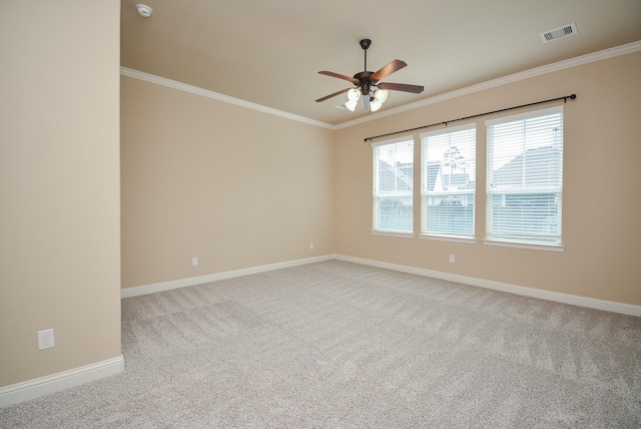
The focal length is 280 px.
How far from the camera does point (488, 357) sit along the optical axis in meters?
2.30

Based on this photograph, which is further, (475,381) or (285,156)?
(285,156)

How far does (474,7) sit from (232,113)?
359 centimetres

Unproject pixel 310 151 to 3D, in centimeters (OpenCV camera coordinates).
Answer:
(-20, -132, 596)

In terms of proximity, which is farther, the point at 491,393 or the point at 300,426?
the point at 491,393

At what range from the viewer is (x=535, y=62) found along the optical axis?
11.6ft

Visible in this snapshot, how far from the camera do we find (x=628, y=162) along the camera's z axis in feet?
10.3

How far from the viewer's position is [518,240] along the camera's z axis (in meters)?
3.94

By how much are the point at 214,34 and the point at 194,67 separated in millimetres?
878

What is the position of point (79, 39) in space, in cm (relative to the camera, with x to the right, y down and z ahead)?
(-162, -117, 190)

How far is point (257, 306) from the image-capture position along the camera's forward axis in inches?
136

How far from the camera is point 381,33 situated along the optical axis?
2920 millimetres

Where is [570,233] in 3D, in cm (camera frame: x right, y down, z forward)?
(309, 23, 350)

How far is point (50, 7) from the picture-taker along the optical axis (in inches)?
70.9

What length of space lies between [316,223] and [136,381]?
441 cm

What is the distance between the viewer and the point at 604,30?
2838 mm

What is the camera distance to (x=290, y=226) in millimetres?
5637

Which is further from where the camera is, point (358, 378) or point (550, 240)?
point (550, 240)

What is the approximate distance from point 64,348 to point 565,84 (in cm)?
562

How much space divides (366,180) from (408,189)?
0.97 m

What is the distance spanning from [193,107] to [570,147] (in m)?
5.13

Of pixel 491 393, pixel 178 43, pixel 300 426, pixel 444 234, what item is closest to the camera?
pixel 300 426

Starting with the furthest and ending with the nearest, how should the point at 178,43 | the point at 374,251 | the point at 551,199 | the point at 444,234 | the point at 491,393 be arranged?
the point at 374,251 > the point at 444,234 > the point at 551,199 > the point at 178,43 > the point at 491,393
